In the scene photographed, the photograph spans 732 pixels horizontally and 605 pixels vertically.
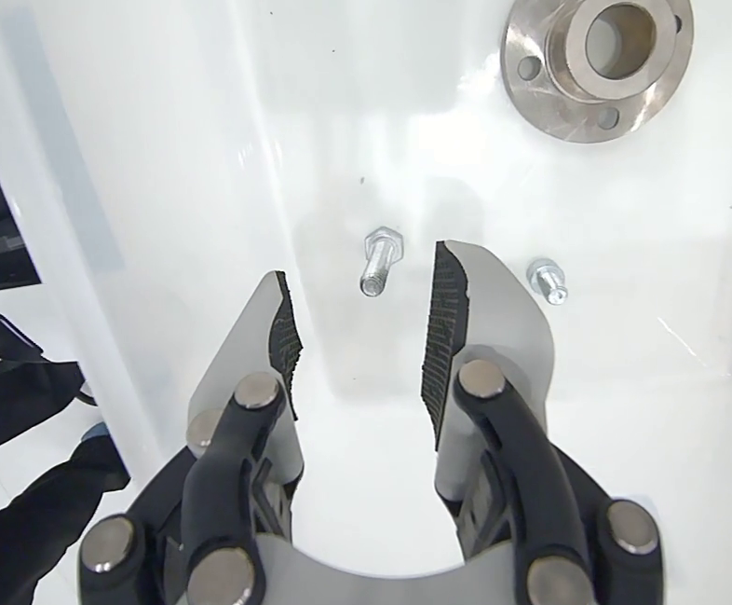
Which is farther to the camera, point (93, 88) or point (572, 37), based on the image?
point (93, 88)

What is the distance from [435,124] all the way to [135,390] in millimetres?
117

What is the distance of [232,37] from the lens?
0.482 feet

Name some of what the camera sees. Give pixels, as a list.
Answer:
- flanged metal hub (599, 52)

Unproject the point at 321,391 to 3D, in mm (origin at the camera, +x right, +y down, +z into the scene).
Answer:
(-22, 40, 205)

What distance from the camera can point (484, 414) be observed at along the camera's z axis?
3.17 inches

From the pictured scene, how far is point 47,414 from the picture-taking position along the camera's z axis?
2.990 feet

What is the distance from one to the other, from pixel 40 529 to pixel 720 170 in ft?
3.316

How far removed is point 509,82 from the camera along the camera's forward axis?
13.1 cm

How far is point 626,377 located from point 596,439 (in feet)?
0.114

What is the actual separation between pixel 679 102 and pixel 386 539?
240mm

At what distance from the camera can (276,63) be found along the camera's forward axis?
148 mm

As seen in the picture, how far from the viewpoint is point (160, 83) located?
15.7cm

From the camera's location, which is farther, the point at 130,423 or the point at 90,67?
the point at 90,67

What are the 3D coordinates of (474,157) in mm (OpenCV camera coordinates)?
(35, -50, 151)

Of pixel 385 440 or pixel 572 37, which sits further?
pixel 385 440

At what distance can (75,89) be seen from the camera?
0.533 ft

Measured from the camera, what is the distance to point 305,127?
0.512 ft
